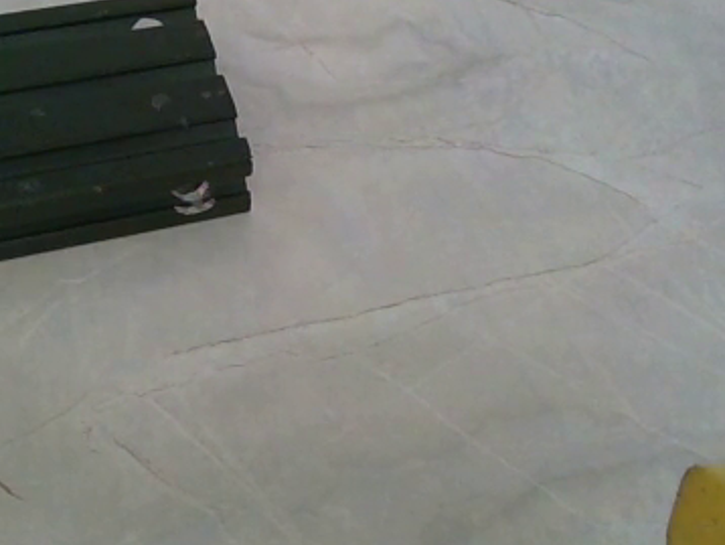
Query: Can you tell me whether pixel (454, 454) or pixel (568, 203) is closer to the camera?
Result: pixel (454, 454)
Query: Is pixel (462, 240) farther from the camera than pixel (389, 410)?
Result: yep
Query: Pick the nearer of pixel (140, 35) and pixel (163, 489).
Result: pixel (163, 489)
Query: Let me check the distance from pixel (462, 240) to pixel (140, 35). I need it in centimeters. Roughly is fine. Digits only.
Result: 9
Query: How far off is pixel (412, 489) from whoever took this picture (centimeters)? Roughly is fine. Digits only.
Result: 15
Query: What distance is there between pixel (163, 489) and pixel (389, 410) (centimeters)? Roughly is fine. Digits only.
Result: 5
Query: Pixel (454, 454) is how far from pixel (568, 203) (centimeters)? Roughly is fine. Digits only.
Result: 7
